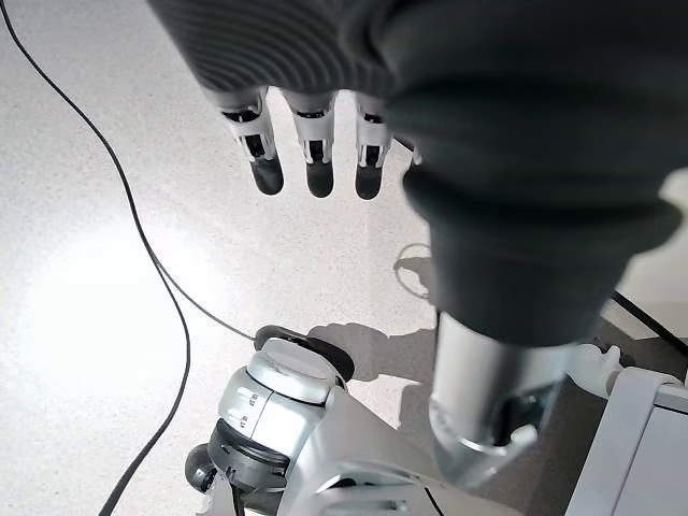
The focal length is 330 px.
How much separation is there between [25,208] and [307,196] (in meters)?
0.501

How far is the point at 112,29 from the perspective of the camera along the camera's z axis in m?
0.639

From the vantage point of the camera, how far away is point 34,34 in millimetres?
618

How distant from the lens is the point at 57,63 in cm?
61.9

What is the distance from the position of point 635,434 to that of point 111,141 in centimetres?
106.0

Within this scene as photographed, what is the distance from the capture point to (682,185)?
506 mm

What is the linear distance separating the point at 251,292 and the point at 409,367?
0.348m

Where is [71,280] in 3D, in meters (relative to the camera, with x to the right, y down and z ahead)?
(-0.472, -0.006, 0.587)

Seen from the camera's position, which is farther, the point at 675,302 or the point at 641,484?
the point at 675,302

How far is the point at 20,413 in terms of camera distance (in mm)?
552

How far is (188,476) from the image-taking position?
56.3cm

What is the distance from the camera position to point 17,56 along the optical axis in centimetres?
61.4

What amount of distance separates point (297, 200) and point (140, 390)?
452 mm

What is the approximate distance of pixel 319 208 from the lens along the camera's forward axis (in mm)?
671

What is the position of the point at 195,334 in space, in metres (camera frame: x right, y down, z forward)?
(-0.266, 0.094, 0.610)

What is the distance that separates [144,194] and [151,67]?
0.251 meters

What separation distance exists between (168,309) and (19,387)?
0.261m

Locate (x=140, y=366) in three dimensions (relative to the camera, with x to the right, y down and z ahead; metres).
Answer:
(-0.353, 0.146, 0.590)

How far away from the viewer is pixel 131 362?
1.929 feet
